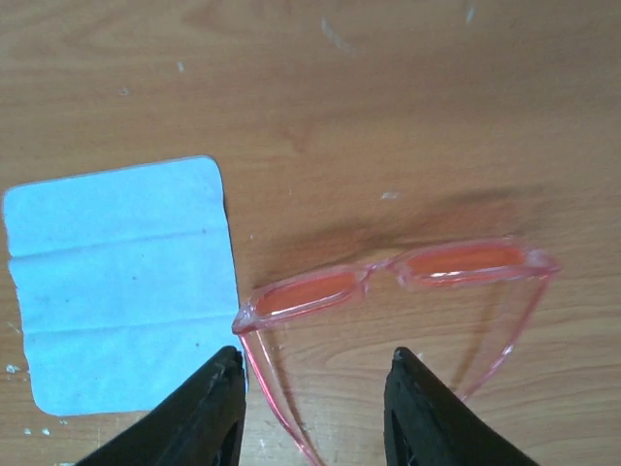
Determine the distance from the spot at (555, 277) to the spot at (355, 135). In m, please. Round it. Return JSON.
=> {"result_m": 0.13}
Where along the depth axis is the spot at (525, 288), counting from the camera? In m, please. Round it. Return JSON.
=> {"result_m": 0.19}
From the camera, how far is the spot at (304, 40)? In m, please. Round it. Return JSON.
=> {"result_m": 0.20}
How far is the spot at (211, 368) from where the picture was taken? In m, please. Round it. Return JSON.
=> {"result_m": 0.08}
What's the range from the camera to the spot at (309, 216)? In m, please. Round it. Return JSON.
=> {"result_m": 0.20}
